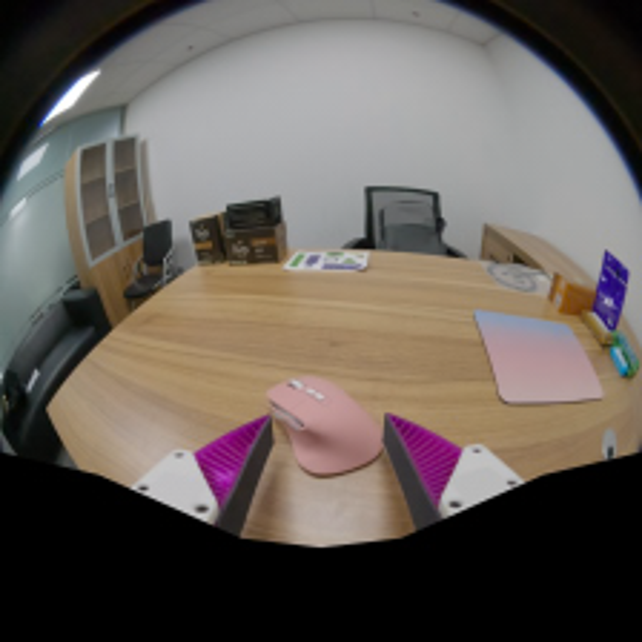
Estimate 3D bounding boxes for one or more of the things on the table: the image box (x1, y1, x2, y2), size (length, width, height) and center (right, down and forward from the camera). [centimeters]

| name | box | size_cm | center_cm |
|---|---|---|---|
| pink computer mouse | [267, 375, 384, 476] | [9.7, 7.0, 4.1] | [0.2, 9.3, 21.3] |

